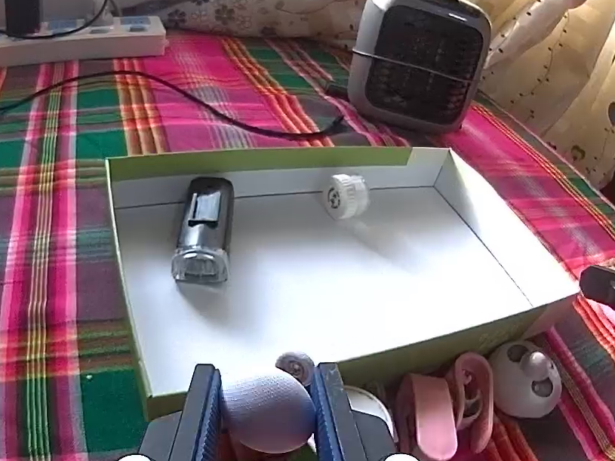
Operator: Tell me which is smaller in real life, the heater or the torch.
Robot: torch
Operator: Judging by the image, which way, down or up, should the green box @ (423, 157) go to reach the torch?
Robot: down
Operator: In this photo, with respect to the torch, does the cap @ (343, 196) appear left or right?
Robot: right
